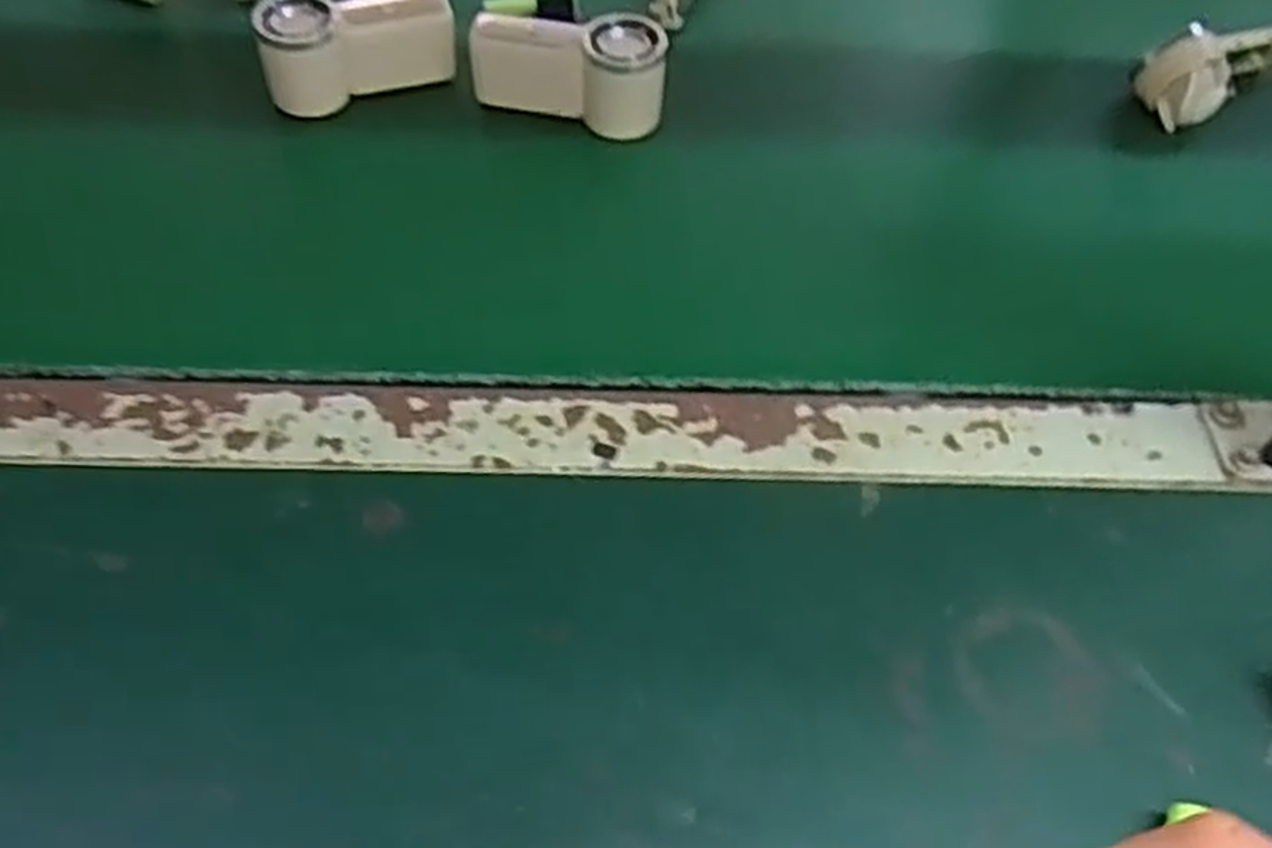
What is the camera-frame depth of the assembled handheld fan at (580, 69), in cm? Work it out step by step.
Edge pixels: (471, 76), (665, 76)
Real size across the line of sight: about 9.6 cm
Size in pixels = 665 - 471 = 194 px
Focal length: about 1070 px
Distance from the camera = focal length * real size / size in pixels = 1070 * 9.6 / 194 = 52.9 cm
